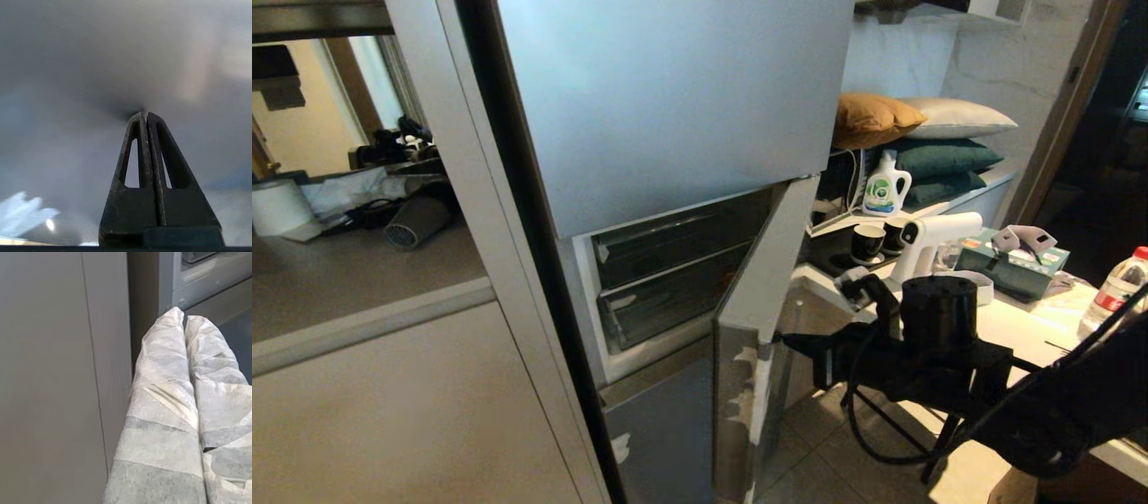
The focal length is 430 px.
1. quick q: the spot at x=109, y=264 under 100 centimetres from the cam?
yep
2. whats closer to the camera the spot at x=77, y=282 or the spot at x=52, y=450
the spot at x=77, y=282
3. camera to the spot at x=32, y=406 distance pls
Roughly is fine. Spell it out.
sixty-two centimetres
